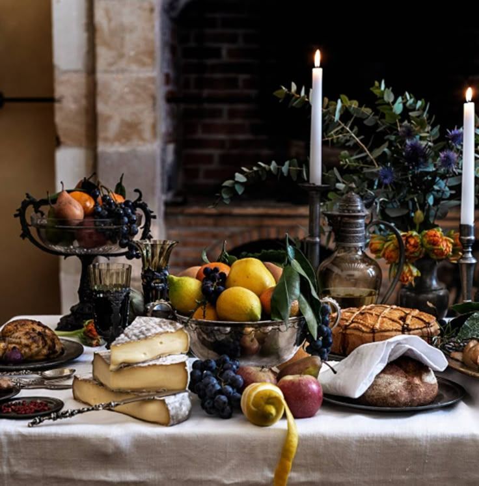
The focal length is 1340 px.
distance camera the white linen napkin at x=374, y=363
Use cm. Answer in JSON. -> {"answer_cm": 220}
Could you tell me how long the cheese knife at x=101, y=406 is in the real world? Use cm. Answer in JSON. -> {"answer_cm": 26}
Find the bigger object: the dark metal platter at x=440, y=401 or the wedge of soft cheese at x=136, y=408. Answer in JSON. -> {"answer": "dark metal platter"}
What is the Euclidean distance between the cheese knife at x=101, y=406 and the wedge of soft cheese at x=136, y=408? Use cm. Answer in JSON. -> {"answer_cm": 6}
